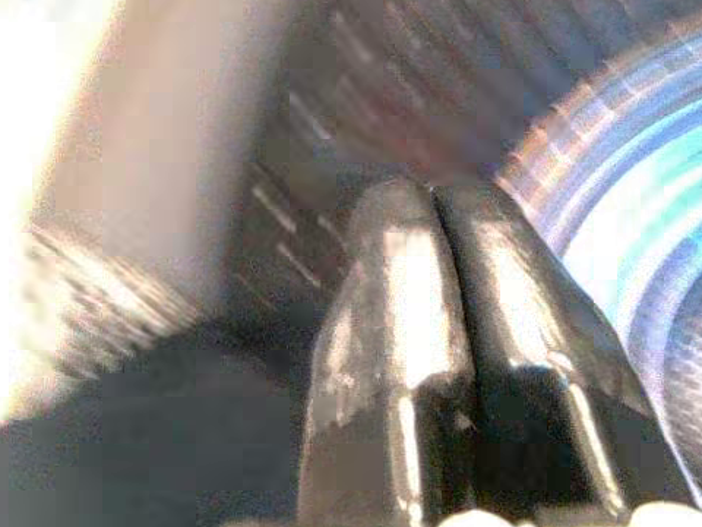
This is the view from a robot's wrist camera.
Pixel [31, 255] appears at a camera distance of 19.4 cm.
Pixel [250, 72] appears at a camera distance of 26.0 cm.
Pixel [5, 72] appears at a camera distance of 23.0 cm.
